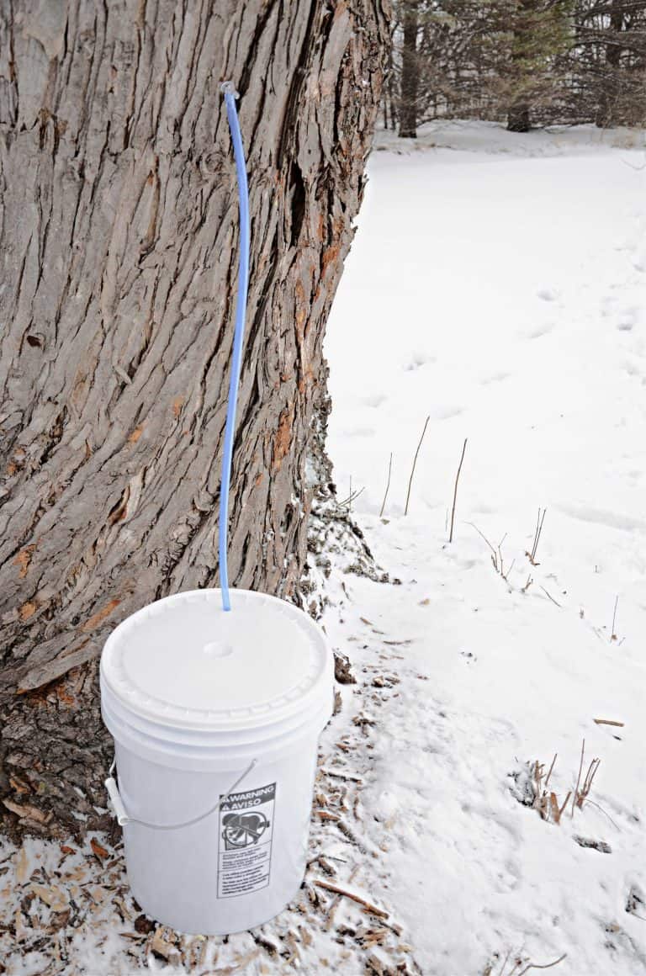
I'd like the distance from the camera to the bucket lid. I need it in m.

1.38

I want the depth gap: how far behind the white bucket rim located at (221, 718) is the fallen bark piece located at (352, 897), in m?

0.25

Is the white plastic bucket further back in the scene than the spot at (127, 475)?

no

